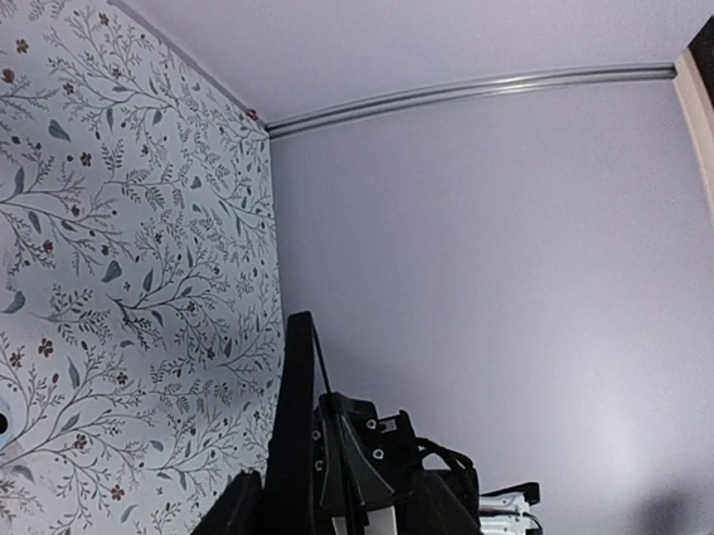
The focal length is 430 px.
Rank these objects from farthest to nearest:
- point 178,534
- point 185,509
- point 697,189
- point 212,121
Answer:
point 697,189
point 212,121
point 185,509
point 178,534

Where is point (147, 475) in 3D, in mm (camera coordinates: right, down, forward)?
(-230, 231, 399)

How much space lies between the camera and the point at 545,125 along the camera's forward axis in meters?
0.798

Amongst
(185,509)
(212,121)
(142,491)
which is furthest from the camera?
(212,121)

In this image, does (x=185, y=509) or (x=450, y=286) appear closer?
(x=185, y=509)

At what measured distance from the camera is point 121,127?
43.9 centimetres

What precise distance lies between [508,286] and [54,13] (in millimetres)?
825

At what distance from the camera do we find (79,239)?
366mm

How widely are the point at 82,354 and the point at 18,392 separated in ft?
0.279

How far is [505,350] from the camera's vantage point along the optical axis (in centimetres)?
77.5

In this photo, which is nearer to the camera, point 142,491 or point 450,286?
point 142,491

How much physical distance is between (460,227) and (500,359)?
10.48 inches

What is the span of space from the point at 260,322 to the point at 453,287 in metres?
0.369

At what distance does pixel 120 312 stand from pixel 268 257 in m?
0.409

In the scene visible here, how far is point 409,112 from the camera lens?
2.855ft

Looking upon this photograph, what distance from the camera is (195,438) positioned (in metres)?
0.501

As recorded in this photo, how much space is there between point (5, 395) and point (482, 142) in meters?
0.863

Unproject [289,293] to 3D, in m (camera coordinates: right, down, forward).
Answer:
(-0.142, 0.055, 0.888)

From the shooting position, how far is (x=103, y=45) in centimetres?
40.5

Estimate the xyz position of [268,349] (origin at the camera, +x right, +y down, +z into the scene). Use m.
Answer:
(-0.158, 0.147, 0.751)

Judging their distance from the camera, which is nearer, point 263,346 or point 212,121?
point 212,121

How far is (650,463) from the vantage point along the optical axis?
2.202ft

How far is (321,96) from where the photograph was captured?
2.740 feet
